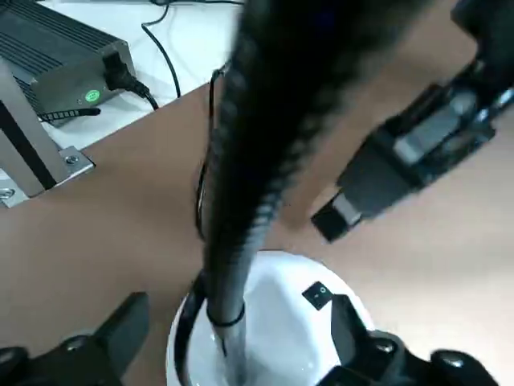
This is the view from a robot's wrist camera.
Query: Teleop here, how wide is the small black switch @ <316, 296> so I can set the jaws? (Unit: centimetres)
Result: 1.7cm
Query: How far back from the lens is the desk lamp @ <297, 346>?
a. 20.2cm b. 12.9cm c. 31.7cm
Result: a
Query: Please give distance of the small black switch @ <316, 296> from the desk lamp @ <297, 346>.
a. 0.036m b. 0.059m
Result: a
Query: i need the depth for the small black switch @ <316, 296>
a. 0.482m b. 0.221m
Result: b
